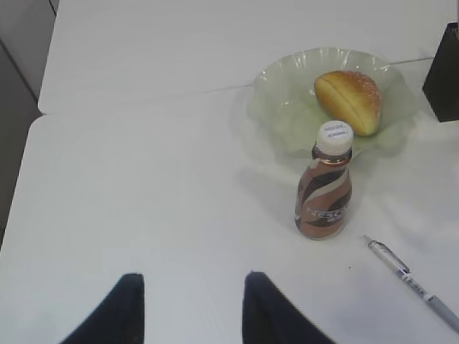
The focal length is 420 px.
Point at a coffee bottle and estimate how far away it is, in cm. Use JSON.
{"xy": [324, 192], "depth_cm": 43.8}
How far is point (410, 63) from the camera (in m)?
0.661
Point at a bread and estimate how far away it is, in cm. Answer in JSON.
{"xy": [347, 94], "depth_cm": 56.8}
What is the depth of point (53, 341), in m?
0.492
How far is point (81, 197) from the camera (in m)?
0.608
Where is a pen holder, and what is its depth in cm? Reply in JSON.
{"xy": [440, 87], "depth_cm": 57.5}
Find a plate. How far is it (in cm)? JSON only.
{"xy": [284, 105], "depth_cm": 63.6}
